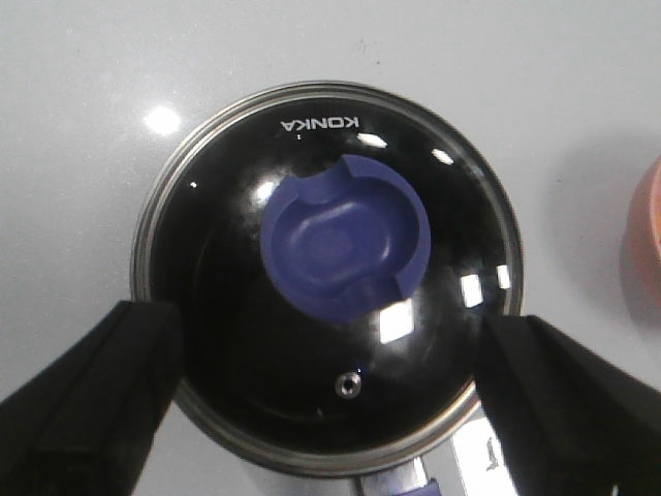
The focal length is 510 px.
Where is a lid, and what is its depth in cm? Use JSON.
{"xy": [328, 235], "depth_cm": 18.1}
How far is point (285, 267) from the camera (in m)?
0.173
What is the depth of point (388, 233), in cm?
18.2
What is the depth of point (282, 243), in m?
0.175
